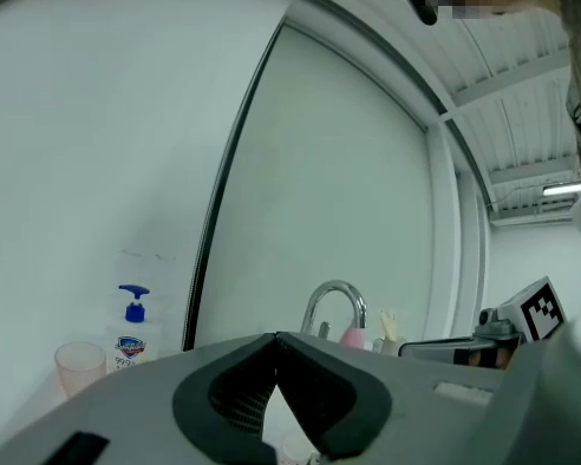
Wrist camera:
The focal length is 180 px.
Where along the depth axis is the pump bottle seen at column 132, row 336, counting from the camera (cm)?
Approx. 20.3 centimetres
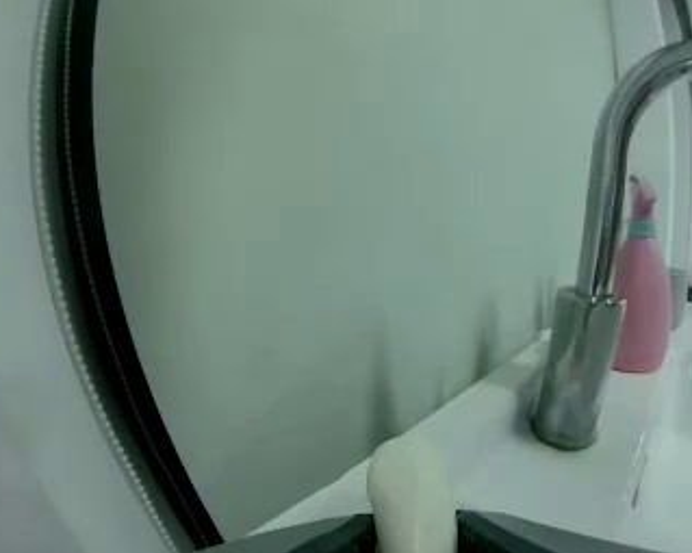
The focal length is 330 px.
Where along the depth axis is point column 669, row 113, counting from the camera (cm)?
Approx. 88.9 centimetres
